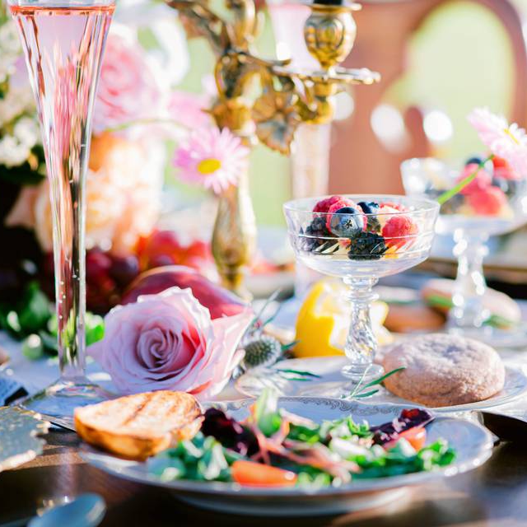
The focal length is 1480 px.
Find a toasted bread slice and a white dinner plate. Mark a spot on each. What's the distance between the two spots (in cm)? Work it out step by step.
Toasted bread slice: at (139, 422), depth ~ 91.9 cm
White dinner plate: at (311, 499), depth ~ 84.8 cm
Gap across the image ~ 11.1 cm
Depth gap = 91.9 - 84.8 = 7.1 cm
Straight-line distance = sqrt(gap across the image**2 + depth gap**2) = sqrt(11.1**2 + 7.1**2) = 13.2 cm
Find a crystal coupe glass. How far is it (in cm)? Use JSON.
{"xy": [362, 257], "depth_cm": 102.7}
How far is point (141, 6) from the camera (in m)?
1.48
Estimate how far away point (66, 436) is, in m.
1.01
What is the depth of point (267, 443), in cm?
89.1
